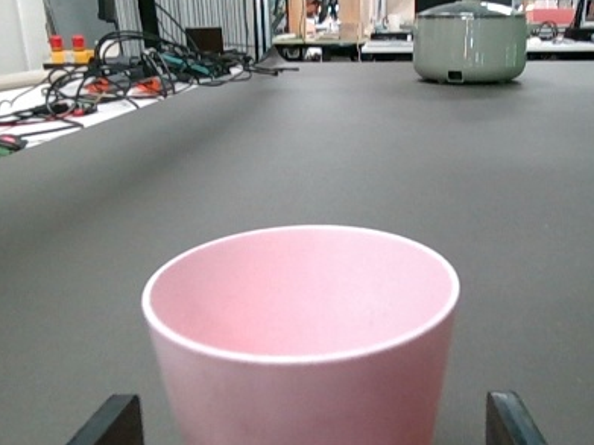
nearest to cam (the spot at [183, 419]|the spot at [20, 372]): the spot at [183, 419]
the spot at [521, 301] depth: 30 cm
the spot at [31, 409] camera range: 24 cm
